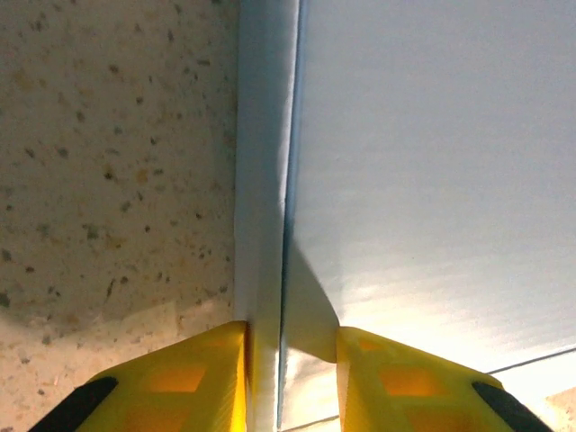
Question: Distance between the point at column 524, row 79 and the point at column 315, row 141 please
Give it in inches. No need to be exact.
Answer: Approx. 3in

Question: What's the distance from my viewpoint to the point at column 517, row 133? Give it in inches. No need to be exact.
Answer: Approx. 4in

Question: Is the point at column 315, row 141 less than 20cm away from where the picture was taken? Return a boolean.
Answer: True

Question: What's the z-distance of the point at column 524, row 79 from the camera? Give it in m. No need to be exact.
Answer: Approx. 0.10m

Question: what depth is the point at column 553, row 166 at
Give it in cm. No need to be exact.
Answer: Approx. 12cm

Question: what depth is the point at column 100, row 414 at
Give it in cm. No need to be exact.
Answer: Approx. 5cm

